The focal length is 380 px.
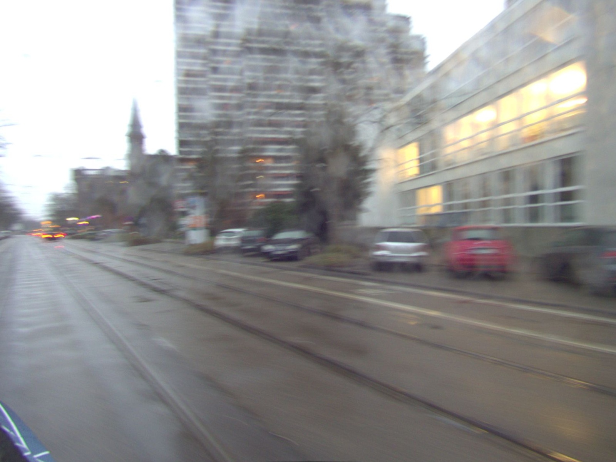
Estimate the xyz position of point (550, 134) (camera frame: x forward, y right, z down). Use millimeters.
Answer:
(16577, 10609, -4075)

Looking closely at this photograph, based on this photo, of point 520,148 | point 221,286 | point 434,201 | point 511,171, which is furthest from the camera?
point 434,201

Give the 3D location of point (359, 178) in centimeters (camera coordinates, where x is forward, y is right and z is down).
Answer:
(2189, 294, -292)

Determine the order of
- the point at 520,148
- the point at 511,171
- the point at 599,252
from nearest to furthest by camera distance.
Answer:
1. the point at 599,252
2. the point at 520,148
3. the point at 511,171

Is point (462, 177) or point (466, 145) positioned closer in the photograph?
point (462, 177)

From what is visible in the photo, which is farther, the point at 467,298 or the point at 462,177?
the point at 462,177

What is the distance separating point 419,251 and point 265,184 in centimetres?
5021

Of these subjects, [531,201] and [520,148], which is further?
[531,201]

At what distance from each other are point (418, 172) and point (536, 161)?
12111 millimetres

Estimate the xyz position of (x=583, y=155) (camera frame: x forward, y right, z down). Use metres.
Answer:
(14.97, 10.89, -2.91)

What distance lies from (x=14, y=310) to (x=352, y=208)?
20389 millimetres

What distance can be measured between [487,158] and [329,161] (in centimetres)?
869

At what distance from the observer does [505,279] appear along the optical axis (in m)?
10.1

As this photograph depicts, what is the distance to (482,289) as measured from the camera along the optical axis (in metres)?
10.3

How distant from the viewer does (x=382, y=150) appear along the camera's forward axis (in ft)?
107

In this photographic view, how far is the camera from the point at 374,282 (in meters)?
10.0

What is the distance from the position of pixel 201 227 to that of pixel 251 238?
1106 centimetres

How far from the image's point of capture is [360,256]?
1751 centimetres

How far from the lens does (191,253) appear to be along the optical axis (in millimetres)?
23345

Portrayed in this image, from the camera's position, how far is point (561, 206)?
16389 millimetres

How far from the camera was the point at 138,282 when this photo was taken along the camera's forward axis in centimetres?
1080

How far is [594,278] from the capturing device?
8.01m

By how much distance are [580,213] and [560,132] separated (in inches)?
139
